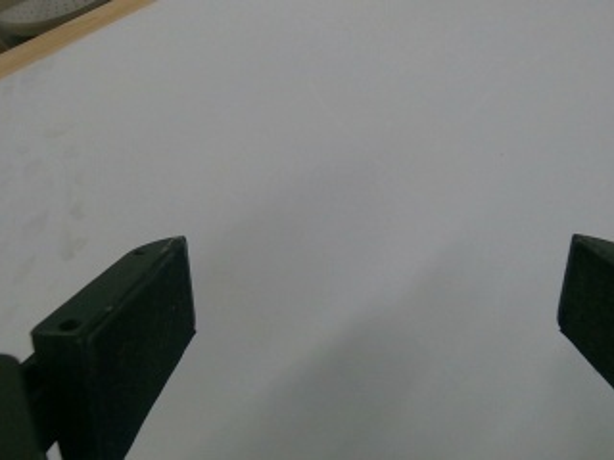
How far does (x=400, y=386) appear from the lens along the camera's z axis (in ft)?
0.434

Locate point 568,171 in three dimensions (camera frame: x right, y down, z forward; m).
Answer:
(0.109, -0.024, 0.166)

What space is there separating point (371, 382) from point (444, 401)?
0.077 feet

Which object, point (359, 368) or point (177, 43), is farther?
point (177, 43)

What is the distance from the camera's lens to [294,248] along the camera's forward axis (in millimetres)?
171

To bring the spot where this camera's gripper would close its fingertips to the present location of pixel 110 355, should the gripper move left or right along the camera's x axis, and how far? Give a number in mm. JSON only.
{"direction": "left", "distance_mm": 47}

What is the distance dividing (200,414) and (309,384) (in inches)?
1.47

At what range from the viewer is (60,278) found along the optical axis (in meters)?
0.185

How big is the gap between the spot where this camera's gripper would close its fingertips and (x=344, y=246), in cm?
5.4

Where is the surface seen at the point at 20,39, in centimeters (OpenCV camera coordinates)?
(-103.7, -69.3, 156.0)

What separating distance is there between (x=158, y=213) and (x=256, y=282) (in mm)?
64

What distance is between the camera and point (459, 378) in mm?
130

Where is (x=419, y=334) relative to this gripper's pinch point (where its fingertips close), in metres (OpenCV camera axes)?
(0.022, 0.028, 0.027)

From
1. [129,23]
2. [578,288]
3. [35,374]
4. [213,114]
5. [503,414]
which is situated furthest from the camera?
[129,23]

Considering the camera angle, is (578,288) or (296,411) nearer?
(578,288)

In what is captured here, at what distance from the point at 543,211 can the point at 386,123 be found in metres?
0.083

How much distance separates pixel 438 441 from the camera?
0.398 feet

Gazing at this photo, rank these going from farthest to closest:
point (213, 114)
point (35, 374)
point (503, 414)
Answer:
point (213, 114) > point (503, 414) > point (35, 374)

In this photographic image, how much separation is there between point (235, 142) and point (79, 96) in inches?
4.80

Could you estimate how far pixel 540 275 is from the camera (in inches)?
5.66

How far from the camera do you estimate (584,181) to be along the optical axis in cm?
16.2

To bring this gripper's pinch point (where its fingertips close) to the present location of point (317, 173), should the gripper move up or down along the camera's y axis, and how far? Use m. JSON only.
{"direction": "up", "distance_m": 0.033}

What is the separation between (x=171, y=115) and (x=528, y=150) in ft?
0.604

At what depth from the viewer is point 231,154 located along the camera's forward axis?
8.26 inches

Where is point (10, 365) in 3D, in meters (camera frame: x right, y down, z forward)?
(-0.044, 0.020, 0.064)

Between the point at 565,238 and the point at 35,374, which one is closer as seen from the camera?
the point at 35,374

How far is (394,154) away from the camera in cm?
18.9
